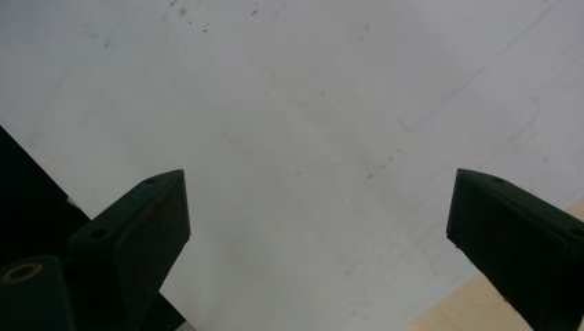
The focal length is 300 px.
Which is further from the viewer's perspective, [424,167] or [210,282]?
[210,282]

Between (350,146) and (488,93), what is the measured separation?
107mm

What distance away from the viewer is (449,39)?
0.217m

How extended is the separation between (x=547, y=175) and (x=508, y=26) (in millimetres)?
112

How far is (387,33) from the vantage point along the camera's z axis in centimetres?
22.1

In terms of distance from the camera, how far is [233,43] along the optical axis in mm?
232

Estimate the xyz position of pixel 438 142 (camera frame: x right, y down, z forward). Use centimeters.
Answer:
(11.1, -1.7, 22.4)

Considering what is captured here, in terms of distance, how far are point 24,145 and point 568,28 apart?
0.436 metres

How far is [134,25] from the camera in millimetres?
238

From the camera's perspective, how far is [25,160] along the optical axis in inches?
10.42

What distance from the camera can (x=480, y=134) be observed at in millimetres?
221

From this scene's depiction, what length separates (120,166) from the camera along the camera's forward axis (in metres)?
0.252

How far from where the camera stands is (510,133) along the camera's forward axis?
21.8 centimetres

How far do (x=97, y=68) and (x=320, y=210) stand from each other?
0.217 metres

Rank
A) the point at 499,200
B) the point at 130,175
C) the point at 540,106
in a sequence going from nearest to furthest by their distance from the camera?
the point at 499,200
the point at 540,106
the point at 130,175

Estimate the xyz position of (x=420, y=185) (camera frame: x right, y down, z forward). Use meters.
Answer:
(0.099, 0.016, 0.229)

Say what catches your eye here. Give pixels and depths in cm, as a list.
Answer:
- counter [467, 311]: 23.3 cm
